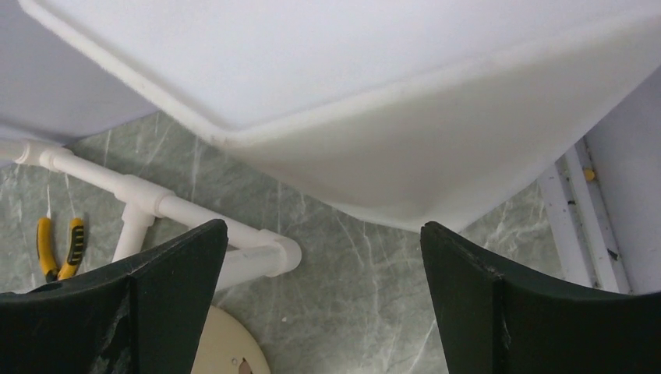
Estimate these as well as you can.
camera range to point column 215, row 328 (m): 0.333
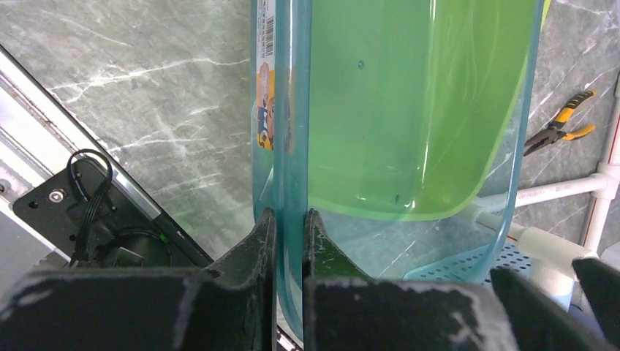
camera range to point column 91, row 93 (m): 0.262
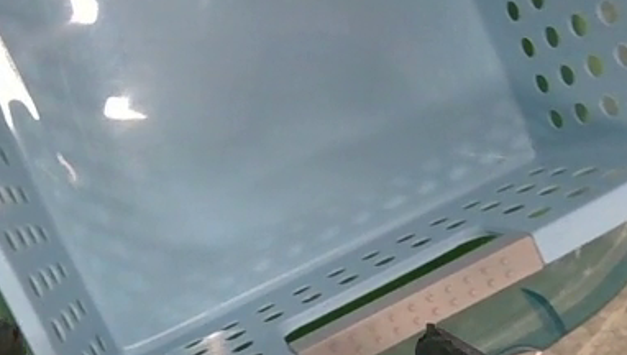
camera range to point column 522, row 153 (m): 0.304
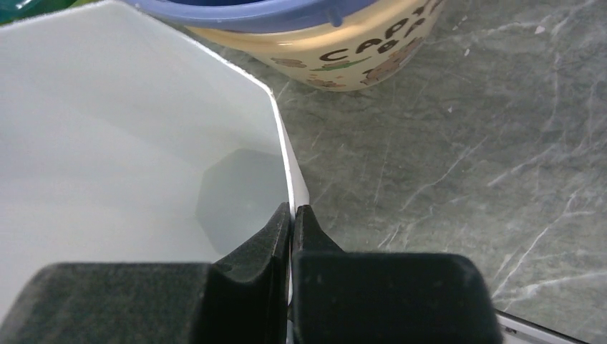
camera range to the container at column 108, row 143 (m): 0.232
